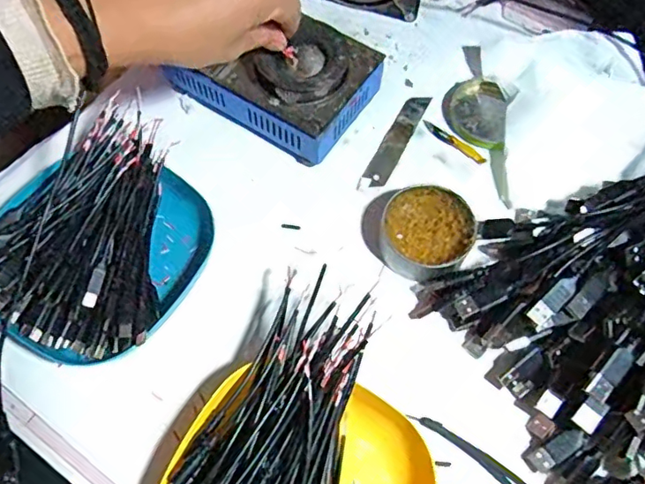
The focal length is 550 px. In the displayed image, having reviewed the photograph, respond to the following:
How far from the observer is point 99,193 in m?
0.372

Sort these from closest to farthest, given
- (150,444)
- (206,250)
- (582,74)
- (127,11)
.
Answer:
(127,11), (150,444), (206,250), (582,74)

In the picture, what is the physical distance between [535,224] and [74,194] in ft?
1.023

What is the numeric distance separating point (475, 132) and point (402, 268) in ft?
0.440

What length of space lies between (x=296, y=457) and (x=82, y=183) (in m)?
0.228

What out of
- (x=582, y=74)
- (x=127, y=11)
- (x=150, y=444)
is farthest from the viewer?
(x=582, y=74)

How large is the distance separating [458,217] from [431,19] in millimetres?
216

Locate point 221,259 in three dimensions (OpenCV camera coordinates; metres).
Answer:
(-0.070, 0.012, 0.382)

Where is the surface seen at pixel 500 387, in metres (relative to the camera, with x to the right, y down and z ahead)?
(0.114, 0.093, 0.352)

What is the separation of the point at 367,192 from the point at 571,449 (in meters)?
0.215

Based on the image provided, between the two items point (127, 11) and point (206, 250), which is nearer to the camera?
point (127, 11)

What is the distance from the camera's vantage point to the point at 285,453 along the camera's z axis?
30.2 centimetres

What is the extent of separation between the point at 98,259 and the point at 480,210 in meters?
0.268

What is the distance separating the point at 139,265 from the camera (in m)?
0.367

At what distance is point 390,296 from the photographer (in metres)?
0.379

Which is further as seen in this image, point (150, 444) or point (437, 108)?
point (437, 108)

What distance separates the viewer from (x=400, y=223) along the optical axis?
0.392 metres

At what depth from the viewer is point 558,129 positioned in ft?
1.367

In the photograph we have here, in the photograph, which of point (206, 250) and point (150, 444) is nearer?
point (150, 444)

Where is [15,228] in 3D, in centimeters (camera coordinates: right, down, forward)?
(-19.8, -0.9, 35.4)

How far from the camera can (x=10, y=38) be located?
0.257 m

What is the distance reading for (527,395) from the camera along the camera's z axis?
1.123ft

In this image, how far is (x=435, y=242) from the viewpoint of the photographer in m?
0.385
